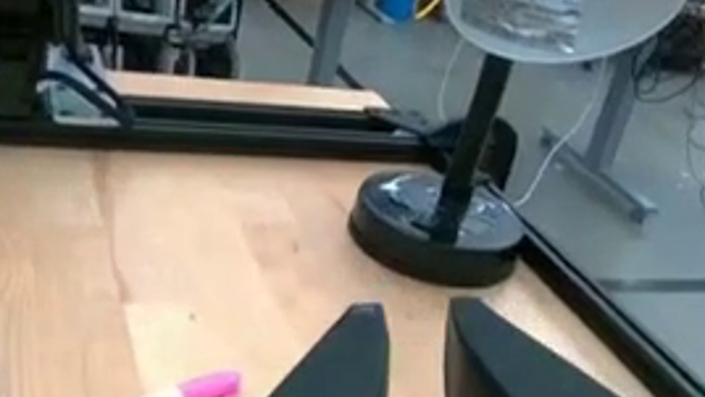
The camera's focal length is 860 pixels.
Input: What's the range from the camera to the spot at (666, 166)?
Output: Approximately 141.8 in.
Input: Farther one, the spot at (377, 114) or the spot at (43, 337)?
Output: The spot at (377, 114).
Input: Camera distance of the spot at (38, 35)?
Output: Approximately 24.0 in.
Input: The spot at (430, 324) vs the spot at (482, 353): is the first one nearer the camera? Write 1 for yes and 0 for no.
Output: 0
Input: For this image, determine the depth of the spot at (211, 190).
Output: Approximately 25.1 in.
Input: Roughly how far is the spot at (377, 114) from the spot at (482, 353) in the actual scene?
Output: Approximately 28.6 in.
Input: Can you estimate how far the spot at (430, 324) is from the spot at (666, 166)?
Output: Approximately 130.7 in.
